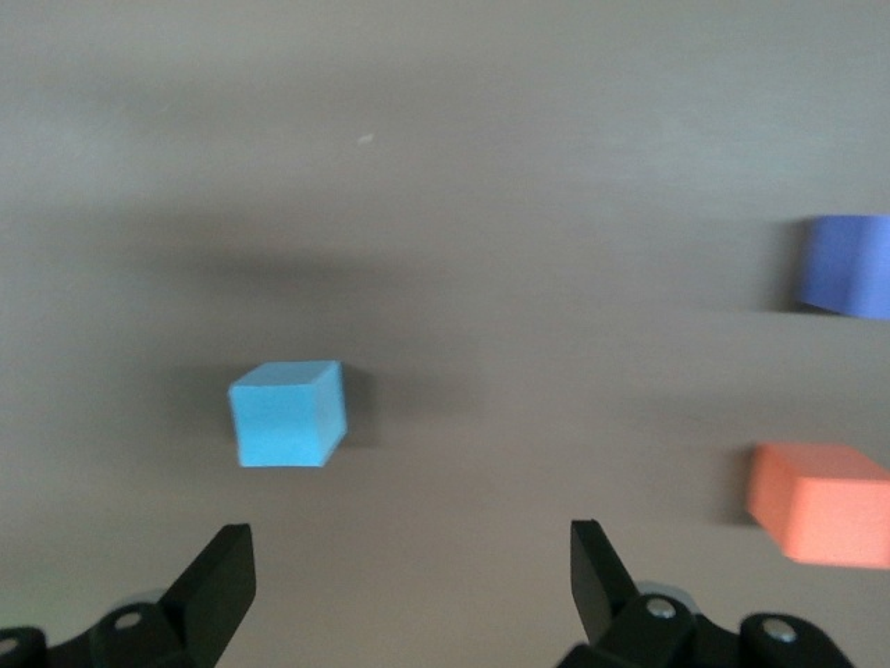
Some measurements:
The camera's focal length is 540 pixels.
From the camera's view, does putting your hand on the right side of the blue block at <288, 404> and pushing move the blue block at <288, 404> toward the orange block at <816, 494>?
No.

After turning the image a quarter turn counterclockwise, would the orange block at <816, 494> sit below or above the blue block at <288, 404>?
Above.

